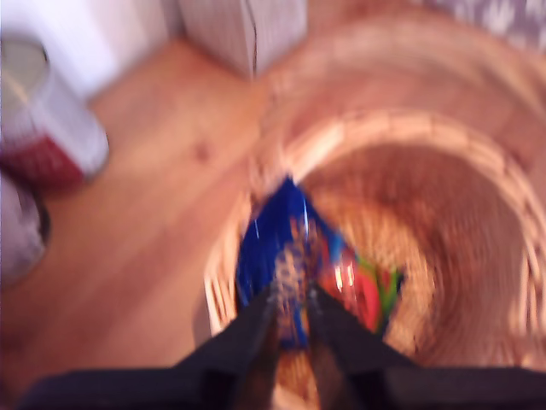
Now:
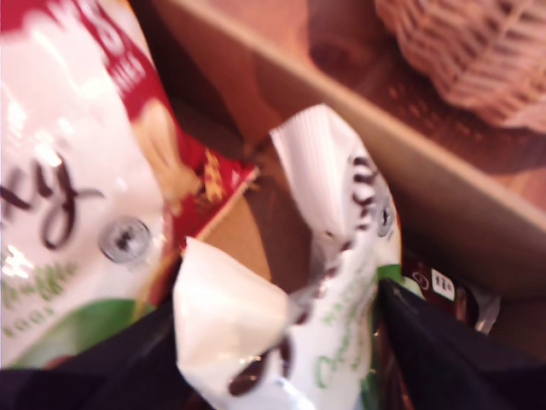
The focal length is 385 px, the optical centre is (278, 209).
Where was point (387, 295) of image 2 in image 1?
on the gripper
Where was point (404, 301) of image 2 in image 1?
on the gripper
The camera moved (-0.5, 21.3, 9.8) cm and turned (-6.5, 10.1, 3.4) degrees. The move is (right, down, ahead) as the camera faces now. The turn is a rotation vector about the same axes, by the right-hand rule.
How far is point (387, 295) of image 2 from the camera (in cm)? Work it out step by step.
Match in image 1: it moves with the camera, so can't triangulate
Depth: about 12.3 cm
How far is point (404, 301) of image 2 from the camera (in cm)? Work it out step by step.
Match in image 1: it moves with the camera, so can't triangulate
Depth: about 11.2 cm
